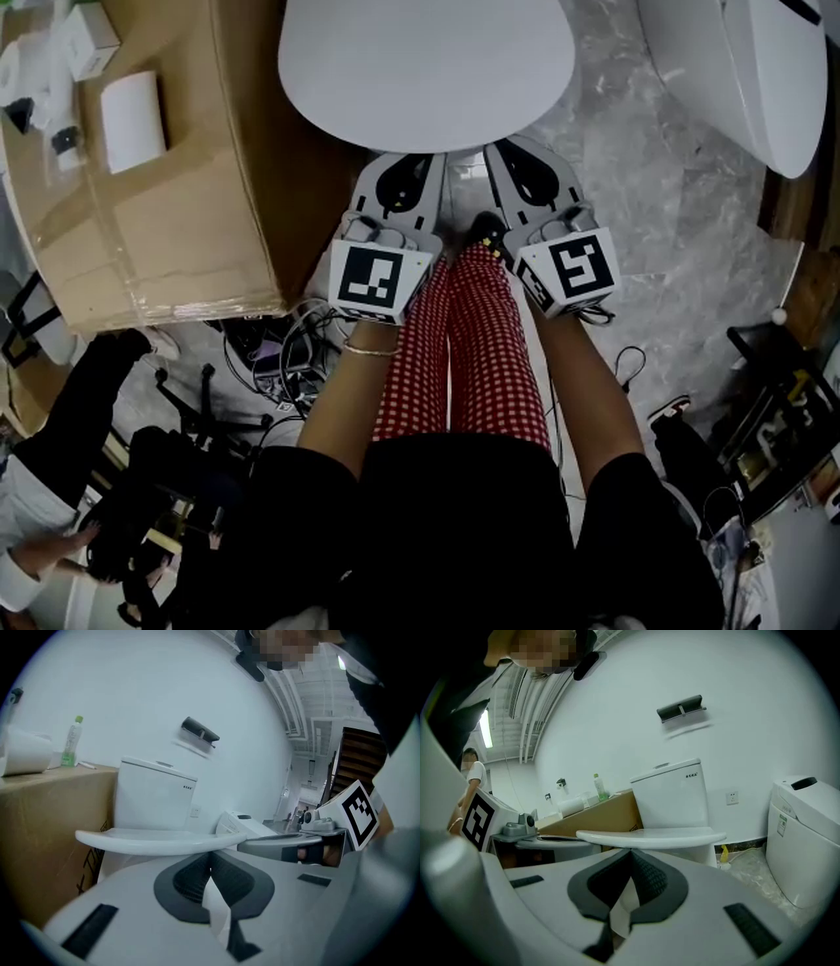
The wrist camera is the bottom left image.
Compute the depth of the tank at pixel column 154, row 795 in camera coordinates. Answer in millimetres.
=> 394
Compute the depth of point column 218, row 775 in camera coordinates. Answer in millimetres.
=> 896
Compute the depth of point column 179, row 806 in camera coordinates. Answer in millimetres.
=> 475
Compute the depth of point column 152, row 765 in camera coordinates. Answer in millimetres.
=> 363
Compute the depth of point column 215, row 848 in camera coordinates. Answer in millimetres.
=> 97
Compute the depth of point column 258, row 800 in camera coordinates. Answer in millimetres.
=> 1517
